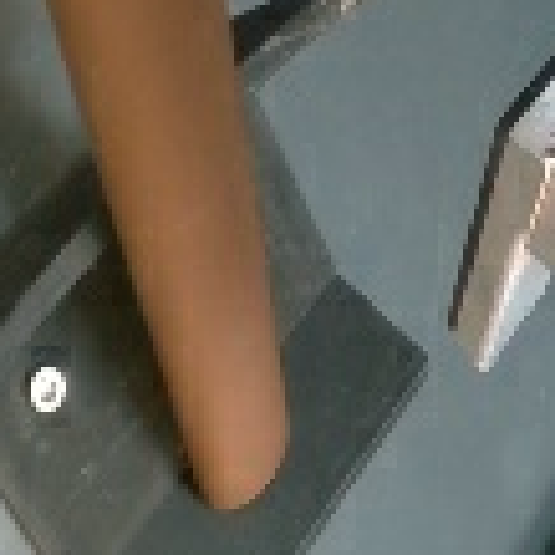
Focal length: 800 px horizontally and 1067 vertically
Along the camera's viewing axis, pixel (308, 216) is 10.7 inches out.
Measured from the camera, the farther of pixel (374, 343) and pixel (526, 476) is pixel (526, 476).
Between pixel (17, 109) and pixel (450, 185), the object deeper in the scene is pixel (450, 185).
